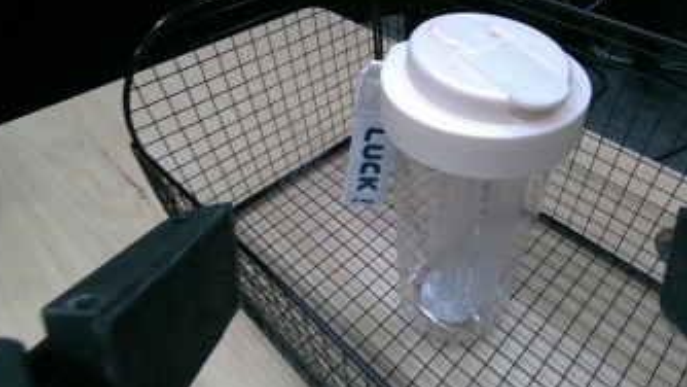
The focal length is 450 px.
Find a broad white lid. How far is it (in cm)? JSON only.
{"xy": [486, 89], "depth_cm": 15.4}
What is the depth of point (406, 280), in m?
0.252
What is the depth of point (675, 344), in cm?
27.8
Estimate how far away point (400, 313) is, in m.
0.293
